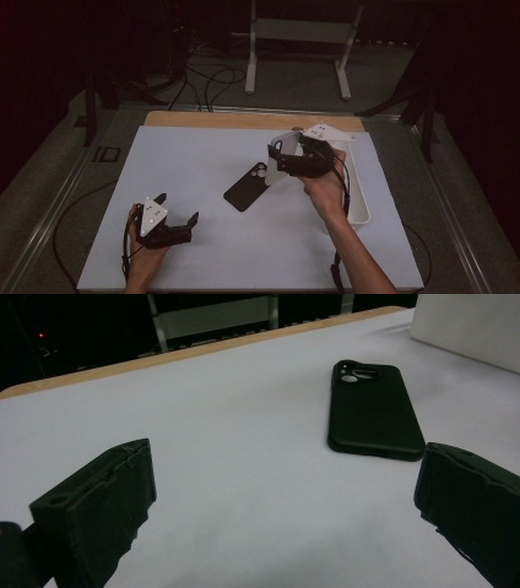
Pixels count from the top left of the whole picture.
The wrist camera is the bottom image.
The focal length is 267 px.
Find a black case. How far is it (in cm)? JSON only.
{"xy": [373, 409], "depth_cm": 25.1}
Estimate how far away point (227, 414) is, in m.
0.273
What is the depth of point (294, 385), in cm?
31.5
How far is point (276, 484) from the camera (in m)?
0.199
